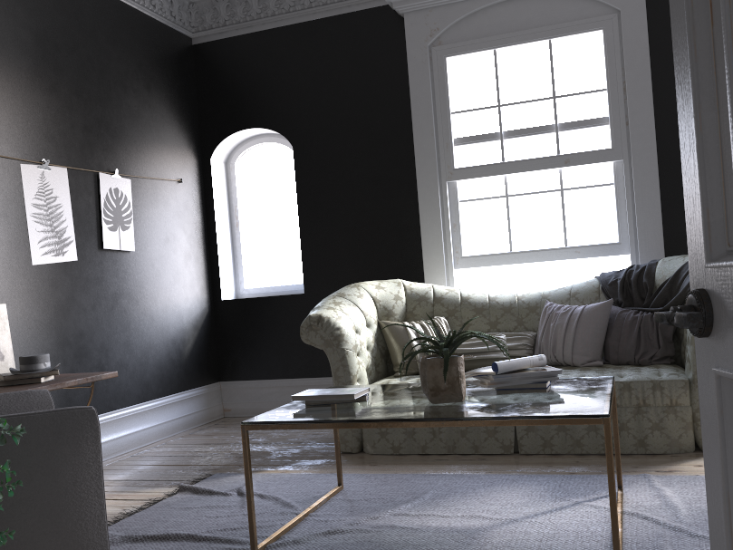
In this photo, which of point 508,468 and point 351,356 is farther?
point 351,356

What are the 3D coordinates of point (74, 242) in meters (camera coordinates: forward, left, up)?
(5.58, 2.05, 0.23)

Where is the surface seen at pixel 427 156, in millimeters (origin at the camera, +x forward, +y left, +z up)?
(6649, -495, 971)

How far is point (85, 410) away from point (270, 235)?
5.40 meters

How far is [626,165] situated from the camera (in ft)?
20.4

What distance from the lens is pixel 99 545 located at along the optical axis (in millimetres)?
2245

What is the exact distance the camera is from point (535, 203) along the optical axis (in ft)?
21.3

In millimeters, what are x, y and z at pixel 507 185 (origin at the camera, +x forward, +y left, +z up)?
(6562, -1138, 722)

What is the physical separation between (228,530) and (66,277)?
8.46 feet

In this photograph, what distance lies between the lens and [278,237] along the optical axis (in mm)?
7579

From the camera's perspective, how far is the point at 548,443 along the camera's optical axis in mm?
4832

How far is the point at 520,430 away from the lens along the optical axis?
490 centimetres

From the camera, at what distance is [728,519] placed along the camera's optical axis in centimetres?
126

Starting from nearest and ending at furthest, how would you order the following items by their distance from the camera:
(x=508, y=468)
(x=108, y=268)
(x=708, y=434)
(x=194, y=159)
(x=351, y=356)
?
(x=708, y=434)
(x=508, y=468)
(x=351, y=356)
(x=108, y=268)
(x=194, y=159)

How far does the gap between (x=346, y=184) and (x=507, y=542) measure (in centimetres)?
427

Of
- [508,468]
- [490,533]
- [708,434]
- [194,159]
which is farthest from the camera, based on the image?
[194,159]

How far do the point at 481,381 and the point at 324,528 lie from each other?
38.7 inches

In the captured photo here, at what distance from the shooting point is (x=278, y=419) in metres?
3.29

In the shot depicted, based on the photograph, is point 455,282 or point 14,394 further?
point 455,282

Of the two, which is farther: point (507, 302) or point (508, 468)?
point (507, 302)

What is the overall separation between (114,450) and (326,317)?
1899 millimetres

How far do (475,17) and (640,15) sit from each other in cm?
125

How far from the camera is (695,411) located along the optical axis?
4.63m
